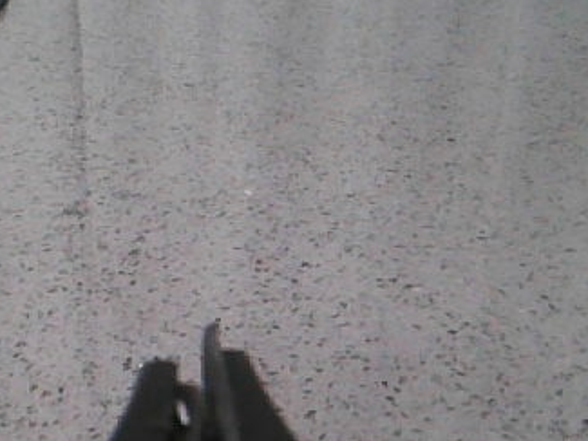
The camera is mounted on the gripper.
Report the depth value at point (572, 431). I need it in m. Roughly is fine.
Approx. 0.24 m

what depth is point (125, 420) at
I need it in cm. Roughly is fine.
Approx. 9 cm

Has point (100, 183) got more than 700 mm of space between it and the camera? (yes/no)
No

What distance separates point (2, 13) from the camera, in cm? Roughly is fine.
Approx. 50 cm

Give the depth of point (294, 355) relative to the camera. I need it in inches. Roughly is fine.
Approx. 10 in

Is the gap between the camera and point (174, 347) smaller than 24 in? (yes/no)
Yes

